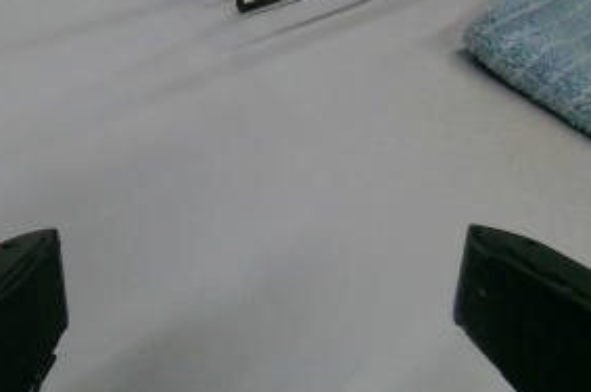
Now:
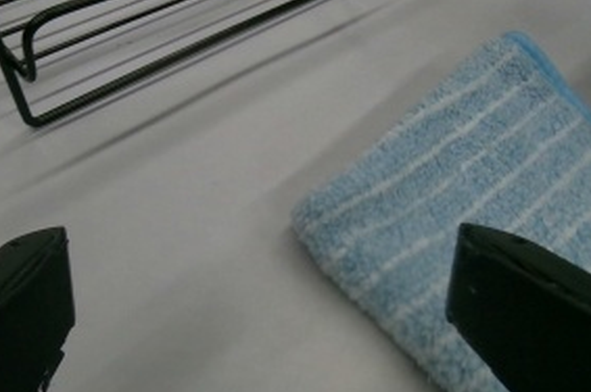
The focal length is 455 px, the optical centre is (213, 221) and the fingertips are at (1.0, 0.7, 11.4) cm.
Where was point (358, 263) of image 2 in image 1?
[522, 50]
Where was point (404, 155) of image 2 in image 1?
out of view
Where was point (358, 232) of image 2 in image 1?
[518, 34]
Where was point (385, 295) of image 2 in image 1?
[543, 67]
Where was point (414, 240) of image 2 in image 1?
[557, 39]
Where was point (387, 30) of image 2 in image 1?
out of view
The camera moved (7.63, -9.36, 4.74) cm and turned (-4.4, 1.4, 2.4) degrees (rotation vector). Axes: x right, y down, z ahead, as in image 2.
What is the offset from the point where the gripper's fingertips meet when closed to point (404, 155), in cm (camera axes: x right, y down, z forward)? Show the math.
In image 1: out of view, so can't triangulate
Depth ≈ 16.7 cm
Right of the camera = (x - centre x) * depth / focal length = (404 - 213) * 16.7 / 455 = 7.0 cm
Down from the camera = (y - centre y) * depth / focal length = (155 - 221) * 16.7 / 455 = -2.4 cm
Offset = (right, down, depth) - fingertips = (7.0, -2.4, 16.7) - (1.0, 0.7, 11.4) = (6.0, -3.1, 5.3) cm
Between the fingers? no
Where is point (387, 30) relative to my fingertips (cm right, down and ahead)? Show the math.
In image 1: out of view, so can't triangulate
Depth ≈ 25.0 cm
Right of the camera = (x - centre x) * depth / focal length = (387 - 213) * 25.0 / 455 = 9.6 cm
Down from the camera = (y - centre y) * depth / focal length = (30 - 221) * 25.0 / 455 = -10.5 cm
Offset = (right, down, depth) - fingertips = (9.6, -10.5, 25.0) - (1.0, 0.7, 11.4) = (8.6, -11.2, 13.6) cm
Between the fingers? no
